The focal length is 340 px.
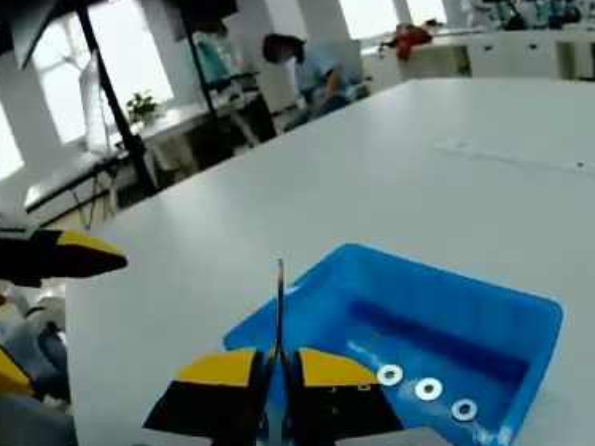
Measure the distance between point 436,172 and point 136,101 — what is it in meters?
2.926

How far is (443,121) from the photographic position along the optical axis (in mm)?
607

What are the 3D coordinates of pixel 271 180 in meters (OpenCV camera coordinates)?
(-0.045, -0.072, 0.572)

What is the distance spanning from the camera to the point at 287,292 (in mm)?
228

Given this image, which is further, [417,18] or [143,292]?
[417,18]

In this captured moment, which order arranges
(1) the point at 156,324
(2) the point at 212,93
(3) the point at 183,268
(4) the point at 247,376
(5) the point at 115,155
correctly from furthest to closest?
1. (2) the point at 212,93
2. (5) the point at 115,155
3. (3) the point at 183,268
4. (1) the point at 156,324
5. (4) the point at 247,376

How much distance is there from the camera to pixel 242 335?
205 mm

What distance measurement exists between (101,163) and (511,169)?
0.767 m

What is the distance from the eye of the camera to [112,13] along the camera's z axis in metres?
3.105

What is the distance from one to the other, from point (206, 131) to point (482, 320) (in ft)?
8.475

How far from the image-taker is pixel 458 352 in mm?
194

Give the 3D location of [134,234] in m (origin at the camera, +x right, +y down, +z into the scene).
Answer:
(-0.277, 0.026, 0.528)

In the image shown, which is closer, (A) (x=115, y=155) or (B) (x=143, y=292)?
(B) (x=143, y=292)

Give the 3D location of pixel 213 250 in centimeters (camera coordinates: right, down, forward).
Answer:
(-10.4, 3.6, 41.2)

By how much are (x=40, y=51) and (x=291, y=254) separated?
14.451 feet

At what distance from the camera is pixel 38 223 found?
332.4cm

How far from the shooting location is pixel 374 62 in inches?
115.09

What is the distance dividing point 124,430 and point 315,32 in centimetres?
400.8

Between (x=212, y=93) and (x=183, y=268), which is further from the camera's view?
(x=212, y=93)

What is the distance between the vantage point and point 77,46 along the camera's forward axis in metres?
3.026

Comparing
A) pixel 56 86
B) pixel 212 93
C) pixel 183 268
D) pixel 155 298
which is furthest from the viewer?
pixel 56 86

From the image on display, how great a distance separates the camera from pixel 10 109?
2.755 meters

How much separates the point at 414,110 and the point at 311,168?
33.9 cm
